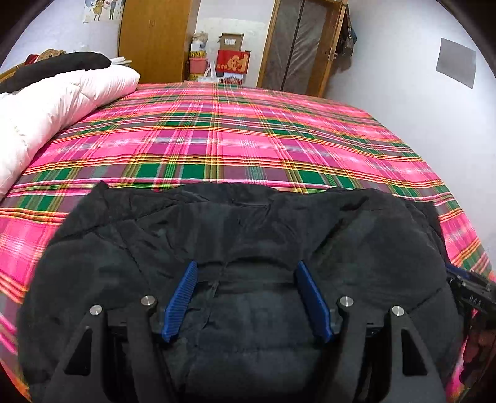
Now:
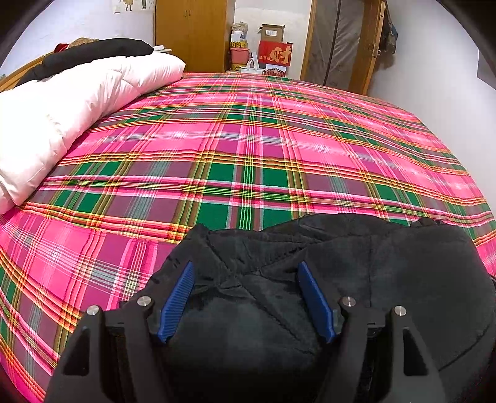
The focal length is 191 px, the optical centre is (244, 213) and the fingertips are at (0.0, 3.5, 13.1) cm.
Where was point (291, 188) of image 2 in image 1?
[206, 179]
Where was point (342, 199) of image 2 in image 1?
[257, 184]
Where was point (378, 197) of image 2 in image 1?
[300, 182]
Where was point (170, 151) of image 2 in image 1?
[111, 156]
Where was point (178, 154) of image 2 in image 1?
[117, 159]
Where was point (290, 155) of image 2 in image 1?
[213, 152]
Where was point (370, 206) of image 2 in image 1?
[288, 189]
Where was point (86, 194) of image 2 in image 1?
[43, 197]
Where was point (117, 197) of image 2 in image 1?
[66, 197]
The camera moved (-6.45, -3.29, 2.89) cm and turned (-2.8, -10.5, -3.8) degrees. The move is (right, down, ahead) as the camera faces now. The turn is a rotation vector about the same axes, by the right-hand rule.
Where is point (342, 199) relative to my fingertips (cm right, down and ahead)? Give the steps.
In image 1: (257, 184)
Lens distortion: too large to triangulate
Estimated depth: about 24.2 cm
Right of the camera: about 13.7 cm
Down from the camera: about -1.9 cm
Offset = (right, down, depth) - fingertips = (13.7, -1.9, 24.2) - (0.0, 3.5, 13.1) = (13.7, -5.4, 11.1) cm
Would closing now pinch that exact spot? no
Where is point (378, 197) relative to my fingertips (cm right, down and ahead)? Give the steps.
In image 1: (300, 182)
Lens distortion: too large to triangulate
Estimated depth: about 25.0 cm
Right of the camera: about 21.5 cm
Down from the camera: about -2.4 cm
Offset = (right, down, depth) - fingertips = (21.5, -2.4, 25.0) - (0.0, 3.5, 13.1) = (21.5, -5.9, 11.9) cm
Would closing now pinch that exact spot? no
